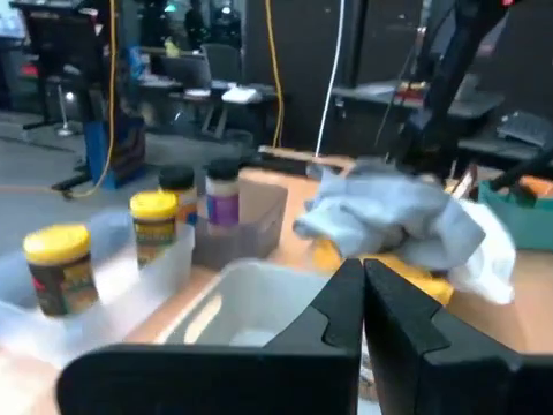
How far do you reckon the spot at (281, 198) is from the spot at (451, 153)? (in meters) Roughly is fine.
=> Around 0.70m.
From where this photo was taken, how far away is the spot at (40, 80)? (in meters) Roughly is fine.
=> Its depth is about 2.45m.
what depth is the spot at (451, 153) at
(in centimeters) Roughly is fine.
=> 101cm.
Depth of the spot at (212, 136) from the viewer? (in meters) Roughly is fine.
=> It's about 3.18m away.
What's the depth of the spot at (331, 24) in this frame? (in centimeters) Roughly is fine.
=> That's 262cm.
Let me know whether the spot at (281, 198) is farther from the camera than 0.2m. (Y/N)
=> Y
